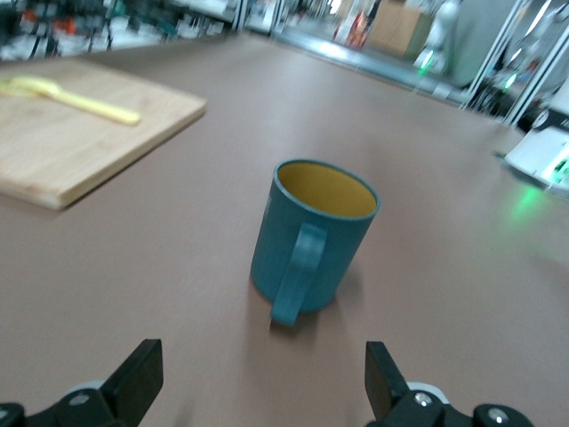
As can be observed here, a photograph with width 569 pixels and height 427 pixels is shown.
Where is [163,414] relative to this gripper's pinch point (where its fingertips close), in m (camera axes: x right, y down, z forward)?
(-0.057, 0.045, 0.022)

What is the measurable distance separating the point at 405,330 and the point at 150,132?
35.9cm

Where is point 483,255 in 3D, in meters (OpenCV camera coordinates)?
(0.246, 0.048, 0.430)

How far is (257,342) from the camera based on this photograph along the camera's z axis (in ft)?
0.791

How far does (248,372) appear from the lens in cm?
22.0

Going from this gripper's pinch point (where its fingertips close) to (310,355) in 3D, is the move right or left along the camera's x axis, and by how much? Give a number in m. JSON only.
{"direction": "right", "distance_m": 0.027}

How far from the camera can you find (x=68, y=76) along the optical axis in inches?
19.42

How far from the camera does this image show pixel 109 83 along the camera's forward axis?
51.4 centimetres

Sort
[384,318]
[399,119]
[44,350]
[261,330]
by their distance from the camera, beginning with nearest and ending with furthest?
1. [44,350]
2. [261,330]
3. [384,318]
4. [399,119]

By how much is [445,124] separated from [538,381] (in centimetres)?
89.7

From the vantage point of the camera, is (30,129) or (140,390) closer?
(140,390)

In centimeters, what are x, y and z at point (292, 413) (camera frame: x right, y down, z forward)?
(0.3, 11.8, 20.6)

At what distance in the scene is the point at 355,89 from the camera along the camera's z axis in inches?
43.37

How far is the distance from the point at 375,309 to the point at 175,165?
0.275 m

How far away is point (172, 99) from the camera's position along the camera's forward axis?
1.746 feet

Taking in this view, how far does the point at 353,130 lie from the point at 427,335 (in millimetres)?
521

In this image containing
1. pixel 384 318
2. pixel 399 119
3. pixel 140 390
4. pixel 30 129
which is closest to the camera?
pixel 140 390

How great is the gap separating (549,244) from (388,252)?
316 millimetres

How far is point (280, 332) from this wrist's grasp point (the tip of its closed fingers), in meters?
0.091

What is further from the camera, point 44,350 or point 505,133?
point 505,133

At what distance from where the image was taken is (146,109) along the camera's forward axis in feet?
1.549

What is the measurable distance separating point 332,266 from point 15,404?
18.5 cm

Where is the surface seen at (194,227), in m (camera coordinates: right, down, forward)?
(-0.087, 0.009, 0.324)

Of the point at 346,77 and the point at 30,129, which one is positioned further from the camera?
the point at 346,77

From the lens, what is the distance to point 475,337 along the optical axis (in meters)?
0.304

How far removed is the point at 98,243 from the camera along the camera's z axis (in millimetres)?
274

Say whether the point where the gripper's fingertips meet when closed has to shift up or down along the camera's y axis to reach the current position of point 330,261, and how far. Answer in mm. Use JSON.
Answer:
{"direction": "up", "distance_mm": 31}
